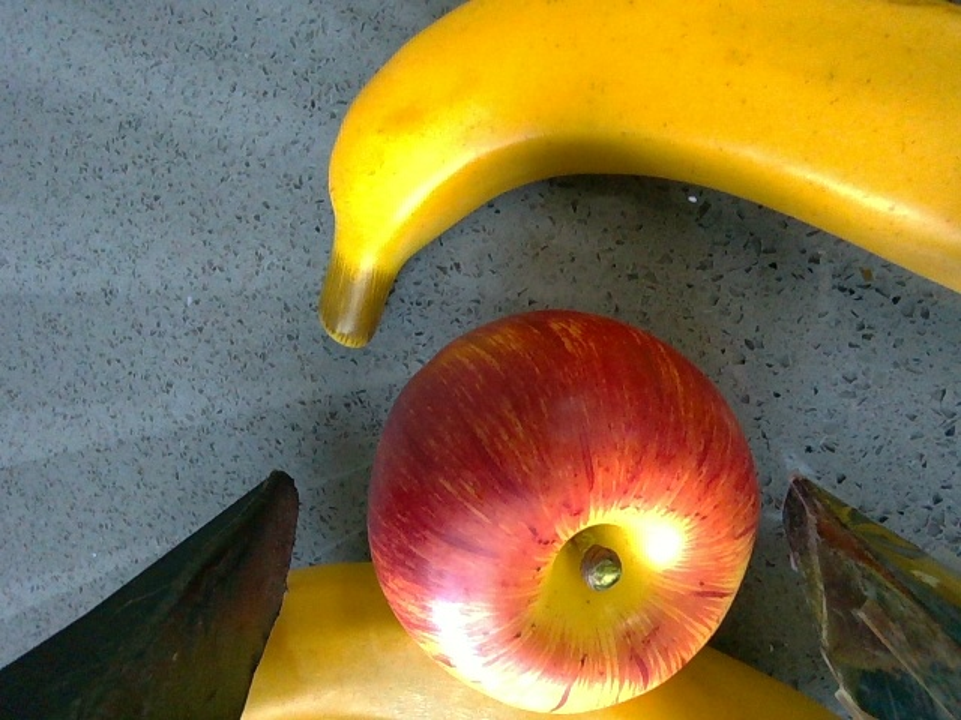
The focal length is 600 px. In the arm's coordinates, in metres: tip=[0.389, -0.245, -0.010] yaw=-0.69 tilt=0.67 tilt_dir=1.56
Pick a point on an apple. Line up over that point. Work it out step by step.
Apple: pixel (565, 503)
Going straight down, the gripper lands at: (531, 494)
Gap right in the picture ~ 0.008 m
Gap up in the picture ~ 0.001 m
Picture right, in the arm's axes = (cos(yaw), sin(yaw)) = (cos(-0.69), sin(-0.69)) = (0.771, -0.637)
Picture up, in the arm's axes = (-sin(yaw), cos(yaw)) = (0.637, 0.771)
Move = gap right * picture right + gap up * picture up = 0.008 * (0.771, -0.637) + 0.001 * (0.637, 0.771) = (0.007, -0.004) m
Target = tip + move = (0.389, -0.245) + (0.007, -0.004) = (0.396, -0.249) m
Length of the move = sqrt(0.007**2 + (-0.004)**2) = 0.008 m
Lined up to begin with (within 0.02 m)? 0.008 < 0.02, so yes
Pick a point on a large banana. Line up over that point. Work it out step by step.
Large banana: pixel (808, 108)
Going straight down, the gripper lands at: (531, 494)
Gap right in the picture ~ 0.040 m
Gap up in the picture ~ 0.066 m
Picture right, in the arm's axes = (cos(yaw), sin(yaw)) = (cos(-0.69), sin(-0.69)) = (0.771, -0.637)
Picture up, in the arm's axes = (-sin(yaw), cos(yaw)) = (0.637, 0.771)
Move = gap right * picture right + gap up * picture up = 0.040 * (0.771, -0.637) + 0.066 * (0.637, 0.771) = (0.073, 0.025) m
Target = tip + move = (0.389, -0.245) + (0.073, 0.025) = (0.462, -0.220) m
Length of the move = sqrt(0.073**2 + 0.025**2) = 0.077 m
Lined up to begin with (within 0.02 m)? 0.077 >= 0.02, so no
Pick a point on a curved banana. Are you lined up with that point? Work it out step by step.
Curved banana: pixel (341, 660)
Going straight down, the gripper lands at: (531, 494)
Gap right in the picture ~ -0.057 m
Gap up in the picture ~ -0.054 m
Picture right, in the arm's axes = (cos(yaw), sin(yaw)) = (cos(-0.69), sin(-0.69)) = (0.771, -0.637)
Picture up, in the arm's axes = (-sin(yaw), cos(yaw)) = (0.637, 0.771)
Move = gap right * picture right + gap up * picture up = -0.057 * (0.771, -0.637) + (-0.054) * (0.637, 0.771) = (-0.078, -0.005) m
Target = tip + move = (0.389, -0.245) + (-0.078, -0.005) = (0.311, -0.250) m
Length of the move = sqrt((-0.078)**2 + (-0.005)**2) = 0.078 m
Lined up (within 0.02 m)? 0.078 >= 0.02, so no
